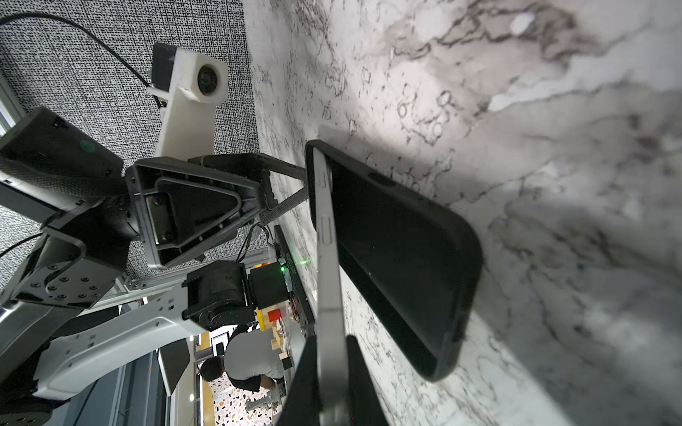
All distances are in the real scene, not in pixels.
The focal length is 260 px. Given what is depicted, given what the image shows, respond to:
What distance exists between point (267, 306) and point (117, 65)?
0.471 meters

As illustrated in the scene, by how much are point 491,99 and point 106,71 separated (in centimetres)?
61.1

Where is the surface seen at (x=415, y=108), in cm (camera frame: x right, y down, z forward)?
(2.9, -3.8, 9.9)

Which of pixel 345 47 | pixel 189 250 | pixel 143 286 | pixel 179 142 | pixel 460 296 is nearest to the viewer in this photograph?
pixel 460 296

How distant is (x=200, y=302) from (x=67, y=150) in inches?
9.37

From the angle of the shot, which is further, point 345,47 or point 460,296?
point 345,47

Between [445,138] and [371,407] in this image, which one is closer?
[371,407]

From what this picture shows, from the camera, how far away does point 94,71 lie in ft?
1.385

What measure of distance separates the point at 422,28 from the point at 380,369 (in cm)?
18.7

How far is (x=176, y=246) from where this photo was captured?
0.522 ft

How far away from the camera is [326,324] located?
2.78 inches

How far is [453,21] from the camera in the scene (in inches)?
3.02

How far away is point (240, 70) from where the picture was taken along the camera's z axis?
50.4 cm

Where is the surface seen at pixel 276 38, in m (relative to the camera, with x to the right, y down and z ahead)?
(-0.066, -0.168, 0.254)

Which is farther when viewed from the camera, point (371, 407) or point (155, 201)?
point (155, 201)

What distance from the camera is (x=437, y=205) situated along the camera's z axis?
0.097 metres

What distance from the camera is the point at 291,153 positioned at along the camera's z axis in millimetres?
294

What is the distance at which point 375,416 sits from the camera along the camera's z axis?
0.062m

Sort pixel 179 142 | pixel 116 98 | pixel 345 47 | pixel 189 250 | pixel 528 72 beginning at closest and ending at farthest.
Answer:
pixel 528 72 → pixel 345 47 → pixel 189 250 → pixel 179 142 → pixel 116 98

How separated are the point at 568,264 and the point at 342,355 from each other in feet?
0.194

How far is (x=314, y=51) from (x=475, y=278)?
168 millimetres

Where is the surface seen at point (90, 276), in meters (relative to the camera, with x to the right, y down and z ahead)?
(-0.232, 0.055, 0.232)

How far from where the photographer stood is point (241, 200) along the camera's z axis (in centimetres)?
14.9
